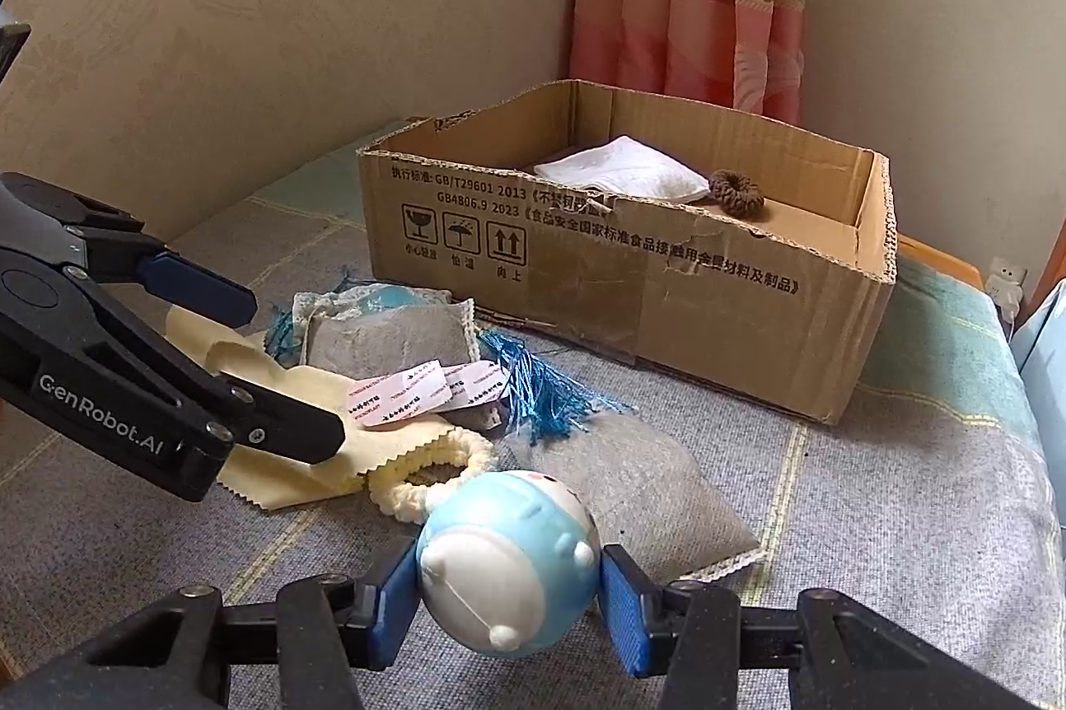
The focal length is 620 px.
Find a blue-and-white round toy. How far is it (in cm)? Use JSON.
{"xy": [511, 548], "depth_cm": 12.5}
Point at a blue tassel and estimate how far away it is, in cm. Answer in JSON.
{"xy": [547, 399], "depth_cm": 23.5}
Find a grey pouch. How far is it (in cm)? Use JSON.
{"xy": [647, 496], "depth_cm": 19.9}
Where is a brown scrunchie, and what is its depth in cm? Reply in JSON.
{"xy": [735, 191], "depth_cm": 37.1}
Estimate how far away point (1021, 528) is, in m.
0.194
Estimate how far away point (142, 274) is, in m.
0.199
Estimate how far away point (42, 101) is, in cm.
25.7
